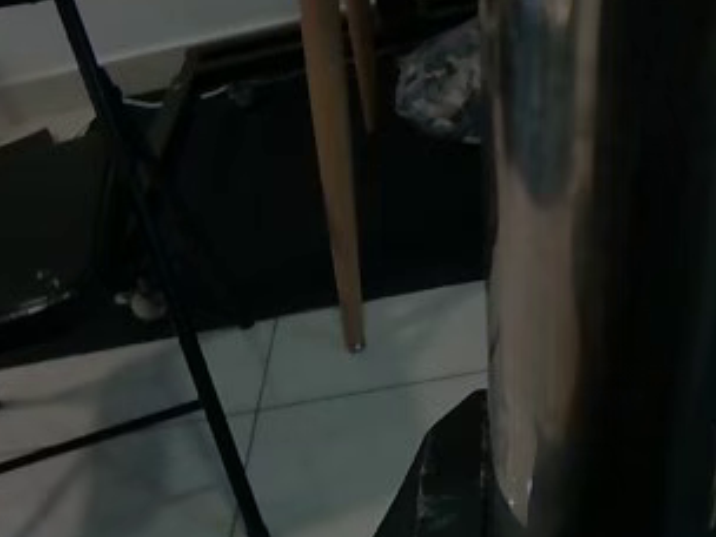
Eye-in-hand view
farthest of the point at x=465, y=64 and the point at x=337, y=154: point at x=465, y=64
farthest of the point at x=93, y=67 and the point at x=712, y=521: point at x=93, y=67
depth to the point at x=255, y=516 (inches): 44.0
